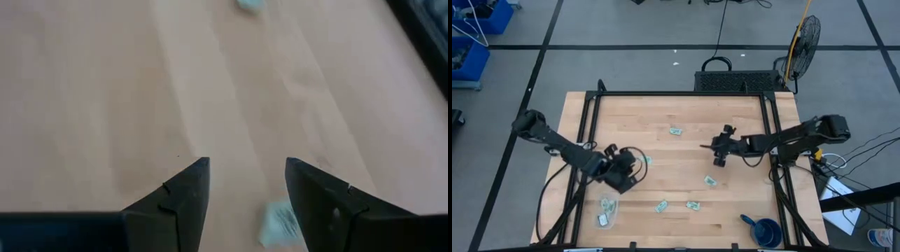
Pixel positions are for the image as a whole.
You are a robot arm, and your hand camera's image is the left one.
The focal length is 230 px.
What direction, left or right, puts the gripper in line with the sachet @ [279, 222]?
Answer: right
How far away from the viewer does the sachet @ [279, 222] sit in centimeters? No need to be exact. Number only.
Answer: 16
